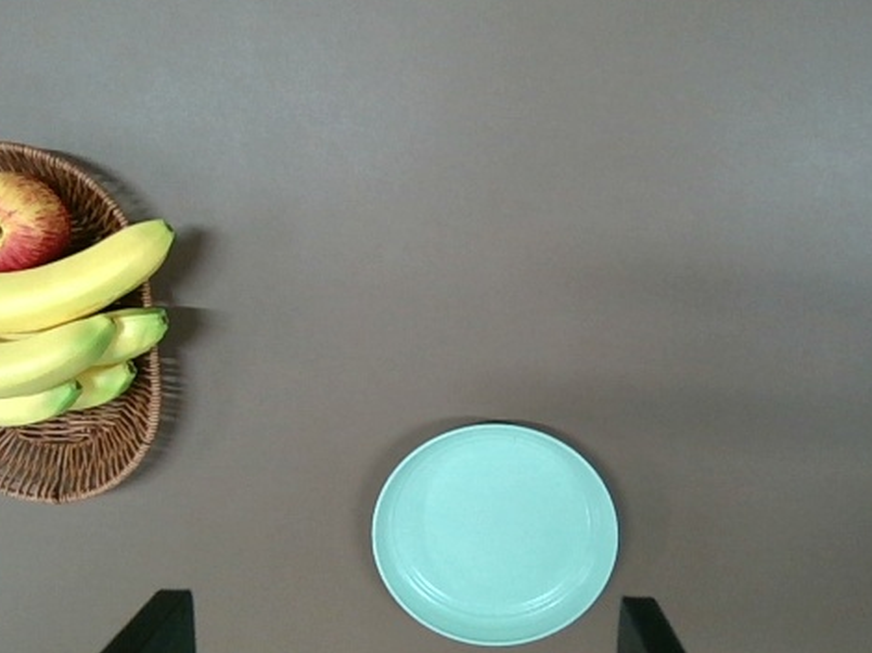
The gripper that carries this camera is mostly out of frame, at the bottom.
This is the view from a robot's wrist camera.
Query: How much more forward travel do the fingers need to be level with the mint-green plate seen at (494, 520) in centimeters?
Result: 42.9 centimetres from the fingertips.
Query: From the wrist camera, does the mint-green plate show up left or right of the gripper?
Result: Right, judging by the image.
